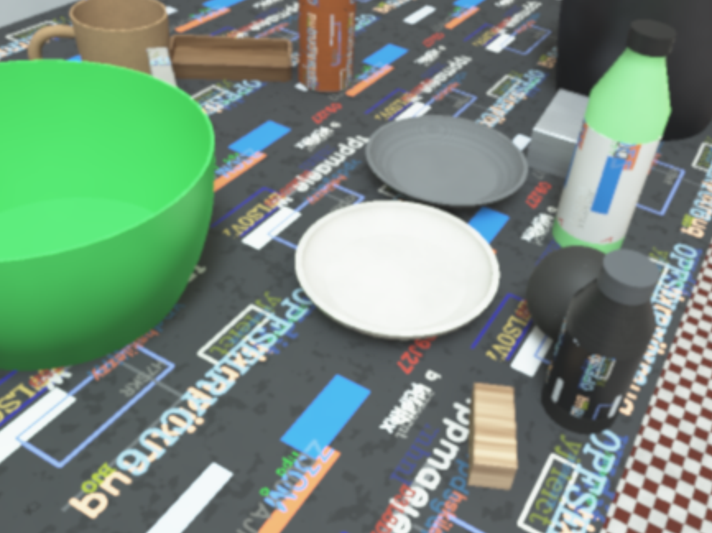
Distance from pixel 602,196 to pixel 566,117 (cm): 15
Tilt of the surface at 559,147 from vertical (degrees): 1
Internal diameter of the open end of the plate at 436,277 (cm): 13
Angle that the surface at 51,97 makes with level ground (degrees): 84
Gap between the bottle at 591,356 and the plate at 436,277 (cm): 6
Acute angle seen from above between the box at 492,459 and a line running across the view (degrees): 83
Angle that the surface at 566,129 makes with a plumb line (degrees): 89
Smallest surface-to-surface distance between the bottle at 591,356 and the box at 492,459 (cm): 2
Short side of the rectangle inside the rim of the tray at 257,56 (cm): 6
